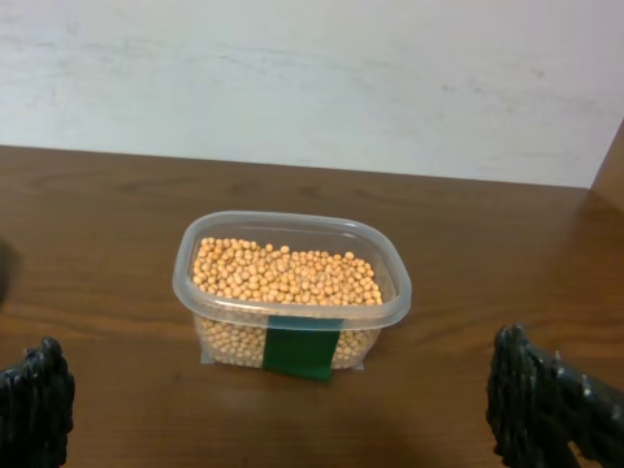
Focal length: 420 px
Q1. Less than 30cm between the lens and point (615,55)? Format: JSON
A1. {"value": false}

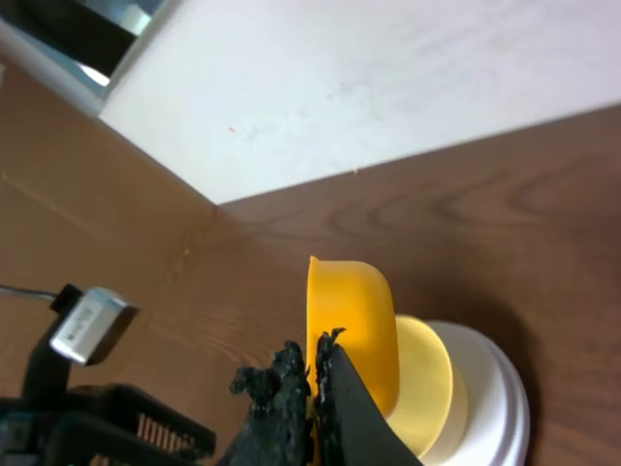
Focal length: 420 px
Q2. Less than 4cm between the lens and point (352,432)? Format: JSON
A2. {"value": false}

